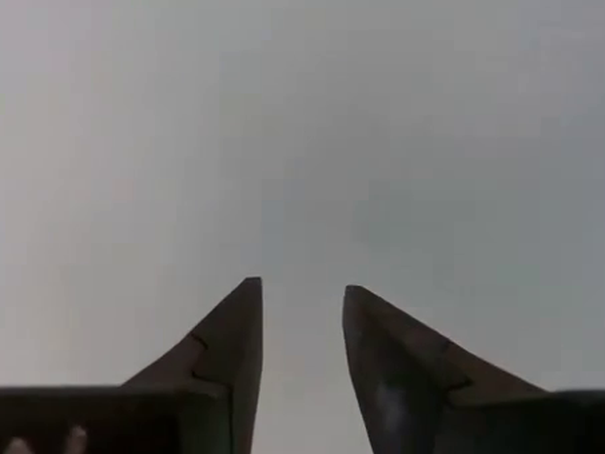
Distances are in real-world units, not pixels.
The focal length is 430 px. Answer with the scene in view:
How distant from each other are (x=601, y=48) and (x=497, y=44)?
2.5cm

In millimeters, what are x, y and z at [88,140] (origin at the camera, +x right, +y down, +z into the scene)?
(-74, -30, 143)

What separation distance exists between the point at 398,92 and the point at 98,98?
0.098m

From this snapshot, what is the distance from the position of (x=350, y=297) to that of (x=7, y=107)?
13.9 cm

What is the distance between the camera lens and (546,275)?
129 millimetres

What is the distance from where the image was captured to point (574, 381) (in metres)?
0.133

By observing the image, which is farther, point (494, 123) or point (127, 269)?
point (127, 269)

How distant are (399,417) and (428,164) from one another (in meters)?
0.076

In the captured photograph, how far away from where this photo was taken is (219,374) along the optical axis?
2.38 inches

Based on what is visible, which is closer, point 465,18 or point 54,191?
point 465,18

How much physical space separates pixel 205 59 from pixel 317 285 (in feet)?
0.261

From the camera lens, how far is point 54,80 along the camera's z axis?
142 millimetres

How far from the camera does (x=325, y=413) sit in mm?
147

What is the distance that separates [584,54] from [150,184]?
0.130 metres

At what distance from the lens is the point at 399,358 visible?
0.244ft

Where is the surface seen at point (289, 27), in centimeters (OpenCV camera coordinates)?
(-0.4, -5.9, 12.8)

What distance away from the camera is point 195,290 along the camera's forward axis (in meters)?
0.147

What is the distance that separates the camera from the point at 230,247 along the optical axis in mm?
142

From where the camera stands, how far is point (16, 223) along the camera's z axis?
154mm

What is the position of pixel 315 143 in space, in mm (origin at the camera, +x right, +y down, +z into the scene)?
(4, -25, 132)

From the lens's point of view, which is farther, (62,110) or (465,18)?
(62,110)
